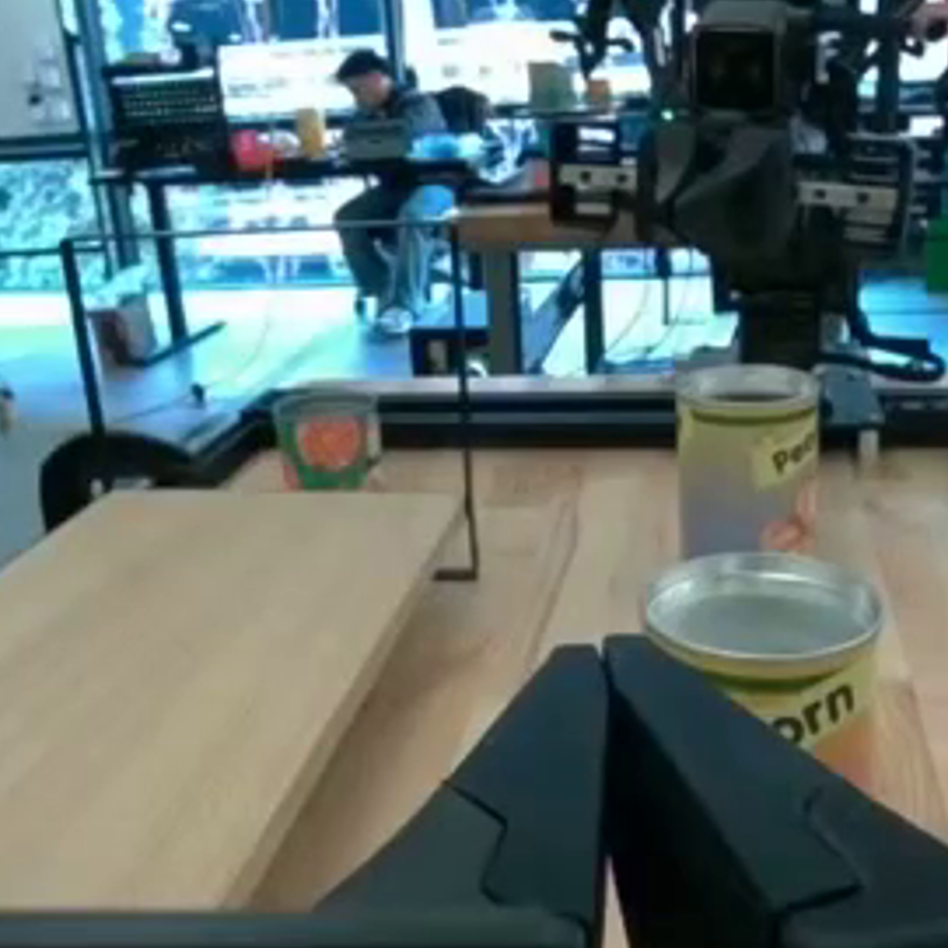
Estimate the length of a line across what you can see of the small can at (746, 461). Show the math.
Real size ≈ 6.2 cm
Edges: (679, 464), (815, 459)
Size in the image = √((815 - 679)² + (464 - 459)²) = 136 px
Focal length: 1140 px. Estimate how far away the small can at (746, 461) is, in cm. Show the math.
Depth = focal length · real size / size in the image = 1140 · 6.2 / 136 = 52.0 cm
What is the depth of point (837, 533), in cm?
61.1
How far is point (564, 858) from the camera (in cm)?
6.4
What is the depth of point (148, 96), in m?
3.914
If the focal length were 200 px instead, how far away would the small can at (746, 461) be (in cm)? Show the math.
Depth = focal length · real size / size in the image = 200 · 6.2 / 136 = 9.1 cm
